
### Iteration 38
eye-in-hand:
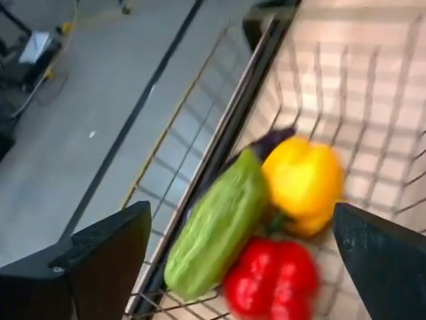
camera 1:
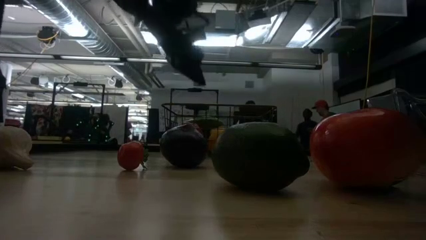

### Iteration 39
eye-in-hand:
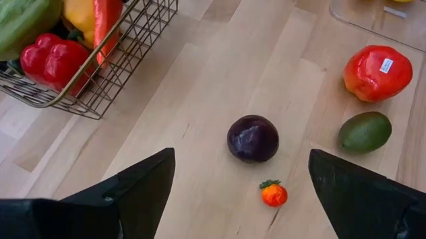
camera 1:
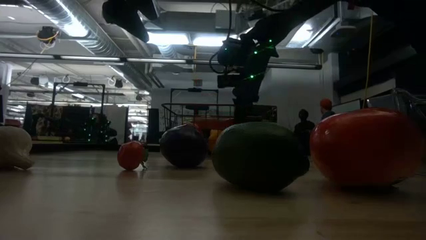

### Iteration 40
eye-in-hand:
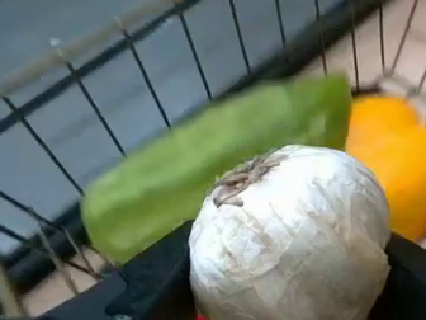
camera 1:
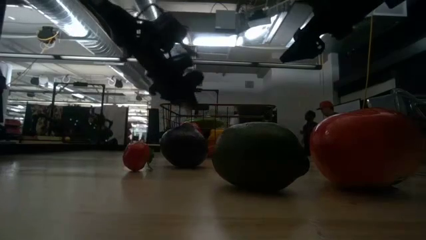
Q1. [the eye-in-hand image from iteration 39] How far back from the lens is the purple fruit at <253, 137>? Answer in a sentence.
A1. The scene depth at the purple fruit at <253, 137> is 281 millimetres.

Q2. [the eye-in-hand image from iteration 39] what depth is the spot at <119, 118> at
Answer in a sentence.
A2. The camera sees the spot at <119, 118> at a depth of 342 millimetres.

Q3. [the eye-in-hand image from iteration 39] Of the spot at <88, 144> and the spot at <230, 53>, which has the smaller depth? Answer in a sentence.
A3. Checking the spot at <88, 144> against the spot at <230, 53>, the one with less depth is the spot at <88, 144>.

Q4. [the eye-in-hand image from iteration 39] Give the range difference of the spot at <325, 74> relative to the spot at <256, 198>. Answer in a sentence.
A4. Taking the spot at <256, 198> as the reference, the spot at <325, 74> is farther away by 64 millimetres.

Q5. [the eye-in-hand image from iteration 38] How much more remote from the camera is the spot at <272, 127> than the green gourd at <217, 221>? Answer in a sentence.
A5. The depth offset of the spot at <272, 127> relative to the green gourd at <217, 221> is 147 millimetres.

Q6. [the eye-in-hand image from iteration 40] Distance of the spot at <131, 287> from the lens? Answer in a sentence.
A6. The spot at <131, 287> has a depth from the camera of 70 millimetres.

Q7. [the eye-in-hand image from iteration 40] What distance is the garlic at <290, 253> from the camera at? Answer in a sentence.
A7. Measured from the camera, the garlic at <290, 253> is 73 millimetres away.

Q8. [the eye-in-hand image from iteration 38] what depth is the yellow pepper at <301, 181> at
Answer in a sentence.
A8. The yellow pepper at <301, 181> is at a depth of 242 millimetres.

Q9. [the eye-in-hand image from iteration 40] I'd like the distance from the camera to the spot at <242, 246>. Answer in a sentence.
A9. The estimated depth of the spot at <242, 246> from the camera is 76 millimetres.

